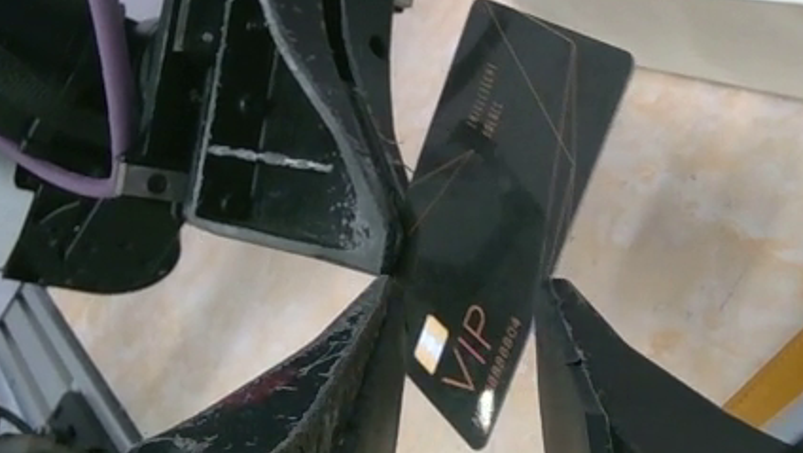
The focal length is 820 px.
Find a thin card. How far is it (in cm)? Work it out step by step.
Position in the image: (536, 82)
Edge pixels: (418, 384), (556, 28)
Span in pixels = √((556 − 418)² + (384 − 28)²) = 382 px
Real span ≈ 8.3 cm
Distance from the camera = focal length × real span / span in pixels = 820 × 8.3 / 382 = 17.8 cm
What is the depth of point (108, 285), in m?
0.353
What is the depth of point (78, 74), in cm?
27.6
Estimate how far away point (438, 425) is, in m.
0.379
